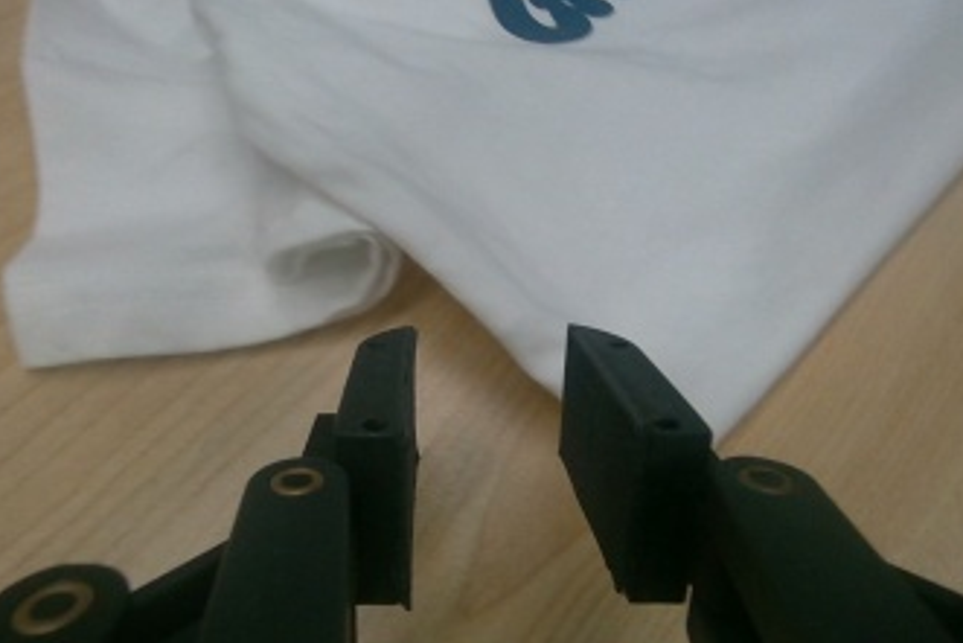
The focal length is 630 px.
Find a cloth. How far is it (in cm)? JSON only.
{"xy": [650, 164], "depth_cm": 16.5}
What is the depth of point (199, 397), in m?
0.139
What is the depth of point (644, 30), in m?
0.186
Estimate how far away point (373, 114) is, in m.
0.166
